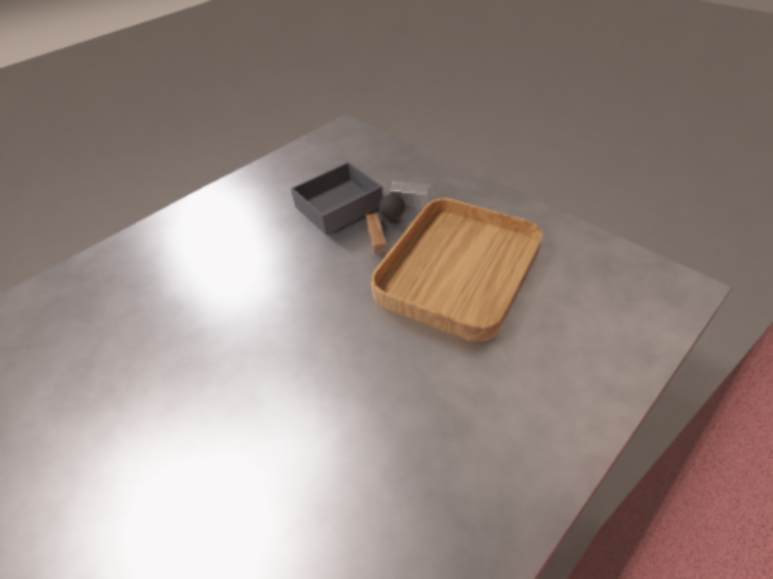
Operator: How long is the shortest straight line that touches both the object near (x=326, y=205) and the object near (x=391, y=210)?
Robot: 1.5 centimeters.
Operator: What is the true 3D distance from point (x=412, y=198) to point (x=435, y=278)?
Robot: 17.1 centimeters.
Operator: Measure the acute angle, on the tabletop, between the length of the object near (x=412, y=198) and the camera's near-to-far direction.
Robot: 72 deg.
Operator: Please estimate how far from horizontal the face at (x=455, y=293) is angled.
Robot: 0 deg.
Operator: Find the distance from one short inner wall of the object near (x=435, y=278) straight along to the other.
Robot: 22.3 centimeters.
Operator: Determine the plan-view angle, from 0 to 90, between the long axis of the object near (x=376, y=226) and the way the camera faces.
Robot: 7 deg.
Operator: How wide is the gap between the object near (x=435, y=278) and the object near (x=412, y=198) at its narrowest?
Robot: 1.4 centimeters.
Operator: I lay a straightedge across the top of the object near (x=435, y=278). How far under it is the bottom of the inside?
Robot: 2.6 centimeters.
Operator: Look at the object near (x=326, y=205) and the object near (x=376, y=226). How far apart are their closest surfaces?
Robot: 2.0 centimeters.
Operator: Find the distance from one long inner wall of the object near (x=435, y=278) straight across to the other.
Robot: 18.1 centimeters.
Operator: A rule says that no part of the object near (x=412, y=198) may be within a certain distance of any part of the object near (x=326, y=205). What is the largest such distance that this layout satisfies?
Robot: 1.3 centimeters.
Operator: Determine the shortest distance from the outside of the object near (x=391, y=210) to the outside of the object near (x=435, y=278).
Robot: 3.1 centimeters.
